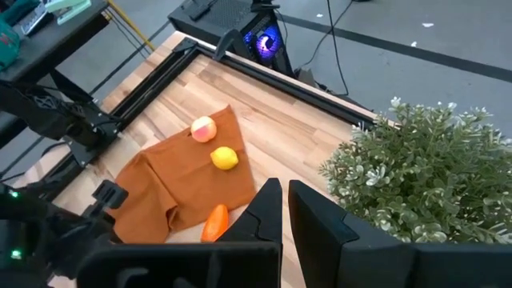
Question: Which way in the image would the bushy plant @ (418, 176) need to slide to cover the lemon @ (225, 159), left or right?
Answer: left

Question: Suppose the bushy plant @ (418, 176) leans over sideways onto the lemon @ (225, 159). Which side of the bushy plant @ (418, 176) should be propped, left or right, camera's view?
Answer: left

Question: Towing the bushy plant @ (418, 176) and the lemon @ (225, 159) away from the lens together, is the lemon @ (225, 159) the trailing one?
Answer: no

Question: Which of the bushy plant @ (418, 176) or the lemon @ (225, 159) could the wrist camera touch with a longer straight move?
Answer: the lemon

